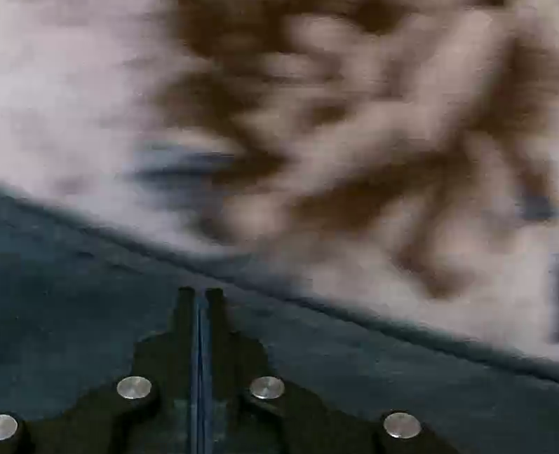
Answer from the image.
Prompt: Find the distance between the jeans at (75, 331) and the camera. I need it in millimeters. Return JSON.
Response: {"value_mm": 155}

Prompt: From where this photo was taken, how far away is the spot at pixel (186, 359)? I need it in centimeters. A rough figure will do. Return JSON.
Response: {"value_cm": 9}

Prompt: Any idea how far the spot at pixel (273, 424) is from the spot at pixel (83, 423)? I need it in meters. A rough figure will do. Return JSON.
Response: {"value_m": 0.04}

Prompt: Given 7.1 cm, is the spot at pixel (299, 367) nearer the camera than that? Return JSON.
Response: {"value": false}

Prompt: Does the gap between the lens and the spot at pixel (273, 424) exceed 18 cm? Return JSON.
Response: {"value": false}

